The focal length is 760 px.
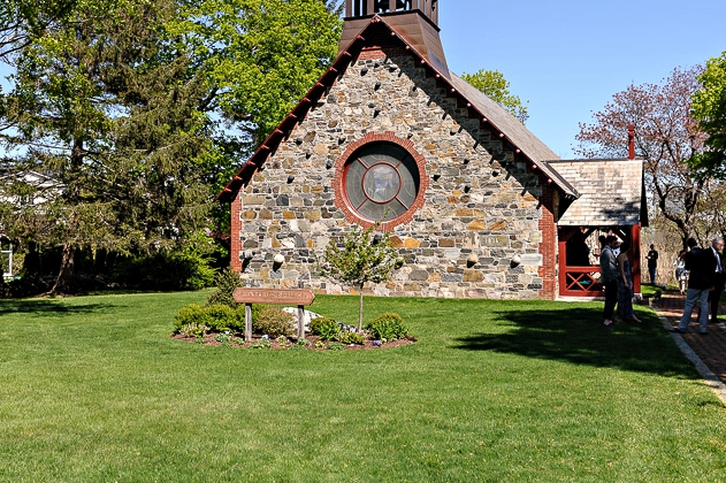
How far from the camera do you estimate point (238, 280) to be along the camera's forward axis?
1663 cm

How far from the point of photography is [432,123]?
23.3m

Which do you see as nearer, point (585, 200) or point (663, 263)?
point (585, 200)

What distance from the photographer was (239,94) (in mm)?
33702

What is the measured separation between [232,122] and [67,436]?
29.1 metres

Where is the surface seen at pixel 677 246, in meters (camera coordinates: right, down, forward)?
(16.23, 0.24, 40.52)

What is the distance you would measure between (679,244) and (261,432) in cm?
3749

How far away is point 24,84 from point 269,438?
17548 mm

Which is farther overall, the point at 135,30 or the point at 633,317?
the point at 135,30

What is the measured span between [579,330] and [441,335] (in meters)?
3.00

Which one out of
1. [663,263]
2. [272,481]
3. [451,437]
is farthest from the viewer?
[663,263]

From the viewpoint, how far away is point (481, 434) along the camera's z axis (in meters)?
7.44

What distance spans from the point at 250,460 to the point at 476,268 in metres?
17.0

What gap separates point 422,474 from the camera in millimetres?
6258

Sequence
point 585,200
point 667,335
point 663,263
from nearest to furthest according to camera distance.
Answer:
point 667,335
point 585,200
point 663,263

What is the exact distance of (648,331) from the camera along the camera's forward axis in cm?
1590

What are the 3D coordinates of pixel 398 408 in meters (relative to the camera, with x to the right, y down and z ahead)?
(0.39, 1.84, 8.56)

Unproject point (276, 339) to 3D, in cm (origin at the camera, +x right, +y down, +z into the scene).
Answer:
(-160, 181, 1416)

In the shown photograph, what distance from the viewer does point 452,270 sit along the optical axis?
23.1m

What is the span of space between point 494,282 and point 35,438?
17.1 meters

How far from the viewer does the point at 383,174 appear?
942 inches

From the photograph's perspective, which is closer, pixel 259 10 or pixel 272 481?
pixel 272 481

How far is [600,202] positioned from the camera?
25.2 m
